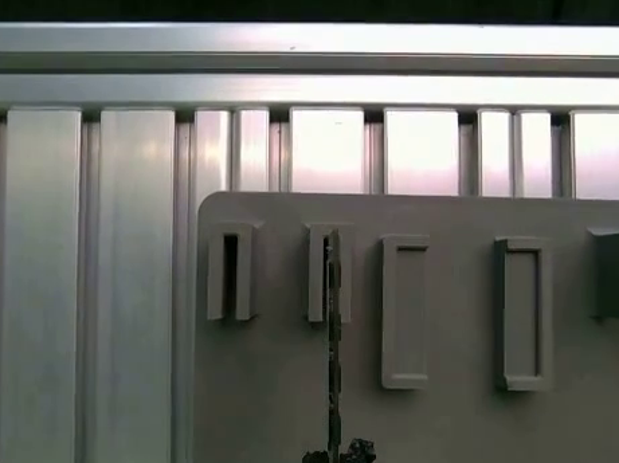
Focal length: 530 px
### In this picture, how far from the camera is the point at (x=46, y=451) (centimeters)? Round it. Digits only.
21

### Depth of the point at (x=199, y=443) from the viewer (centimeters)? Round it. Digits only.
21

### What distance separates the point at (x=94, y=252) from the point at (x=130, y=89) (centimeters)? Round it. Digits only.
7

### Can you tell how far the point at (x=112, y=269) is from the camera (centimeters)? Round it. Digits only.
22

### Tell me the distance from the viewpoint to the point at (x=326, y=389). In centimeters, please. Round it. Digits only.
21

